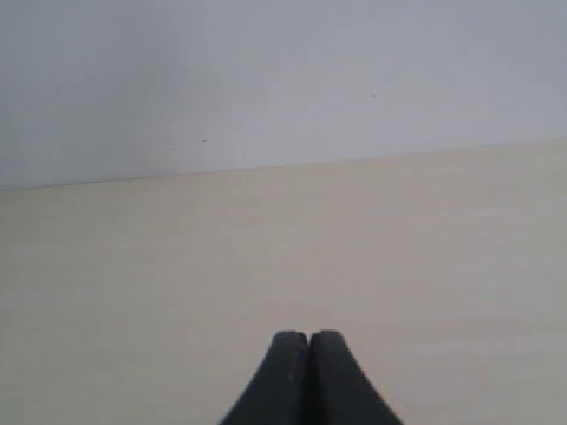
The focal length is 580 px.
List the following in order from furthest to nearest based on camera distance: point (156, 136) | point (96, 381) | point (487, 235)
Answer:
point (156, 136), point (487, 235), point (96, 381)

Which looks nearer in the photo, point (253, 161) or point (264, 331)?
point (264, 331)

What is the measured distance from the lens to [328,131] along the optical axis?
0.697m

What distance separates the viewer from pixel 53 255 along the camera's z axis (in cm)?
58.7

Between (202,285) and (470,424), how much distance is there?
25.4 centimetres

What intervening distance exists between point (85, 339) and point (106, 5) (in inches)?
14.19

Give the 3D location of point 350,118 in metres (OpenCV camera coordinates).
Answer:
(0.079, -0.112, 0.688)

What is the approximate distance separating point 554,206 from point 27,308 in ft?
1.637

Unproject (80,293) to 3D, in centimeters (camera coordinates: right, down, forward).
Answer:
(-17.8, 7.1, 52.3)

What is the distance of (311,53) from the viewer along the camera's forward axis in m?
0.650

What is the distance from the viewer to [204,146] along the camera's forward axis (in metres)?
0.711

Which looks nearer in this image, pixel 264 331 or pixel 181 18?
pixel 264 331

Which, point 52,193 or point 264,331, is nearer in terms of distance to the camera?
point 264,331

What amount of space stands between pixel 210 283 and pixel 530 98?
17.07 inches

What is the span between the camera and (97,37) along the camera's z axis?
647 millimetres

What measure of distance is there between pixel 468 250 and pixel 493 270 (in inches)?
1.41

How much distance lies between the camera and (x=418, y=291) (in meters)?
0.473

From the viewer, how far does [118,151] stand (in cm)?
71.6

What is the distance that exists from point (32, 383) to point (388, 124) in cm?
46.2

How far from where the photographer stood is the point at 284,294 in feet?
1.603

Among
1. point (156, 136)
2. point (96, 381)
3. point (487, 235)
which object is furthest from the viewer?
point (156, 136)

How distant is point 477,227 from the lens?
550 mm

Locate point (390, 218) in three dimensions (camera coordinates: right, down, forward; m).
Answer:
(0.107, 0.007, 0.581)
